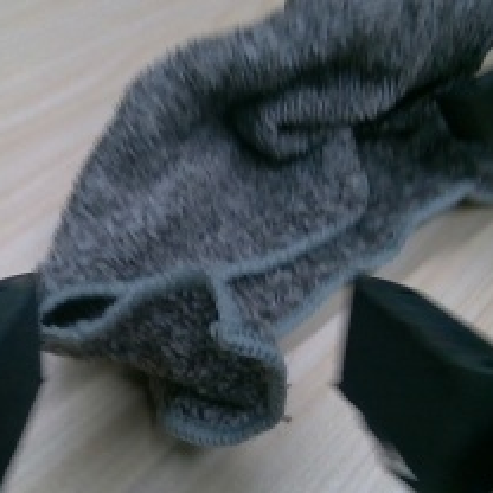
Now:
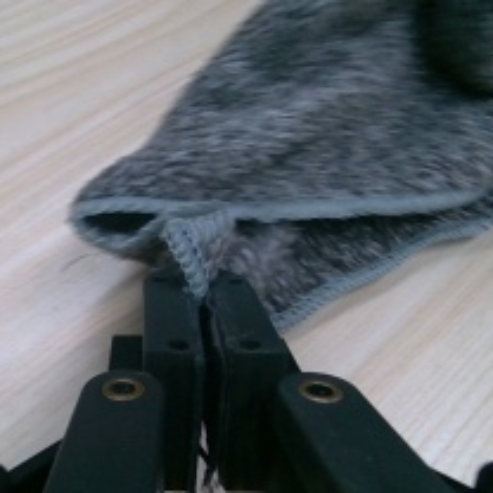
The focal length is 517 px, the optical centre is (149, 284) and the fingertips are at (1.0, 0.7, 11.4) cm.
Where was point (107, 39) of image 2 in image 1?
[45, 105]
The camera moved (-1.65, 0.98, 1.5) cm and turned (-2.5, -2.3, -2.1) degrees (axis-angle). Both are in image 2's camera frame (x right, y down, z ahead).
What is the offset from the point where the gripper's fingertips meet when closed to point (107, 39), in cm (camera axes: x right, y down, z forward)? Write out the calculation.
In image 1: (45, 105)
Lens distortion: small
Corrected for the turn = (45, 105) rotated by (2.5, 2.3, 2.1) degrees = (72, 77)
Shift in y = 77 - 39 = 38 px
Pixels from centre = 77 - 284 = -207 px
Depth = (focal length * move down - pixels from centre * move ahead) / shift = (517 * 0.98 - (-207) * 1.5) / 38 = (506.66 - (-310.5)) / 38 = 817.16 / 38 = 21.5 cm
Right of the camera = (x - centre x) * depth / focal length = (107 - 149) * 21.5 / 517 = -1.7 cm
Down from the camera = (y - centre y) * depth / focal length = (39 - 284) * 21.5 / 517 = -10.2 cm
Offset = (right, down, depth) - fingertips = (-1.7, -10.2, 21.5) - (1.0, 0.7, 11.4) = (-2.7, -10.9, 10.1) cm
Would the fingertips close on that exact spot? no
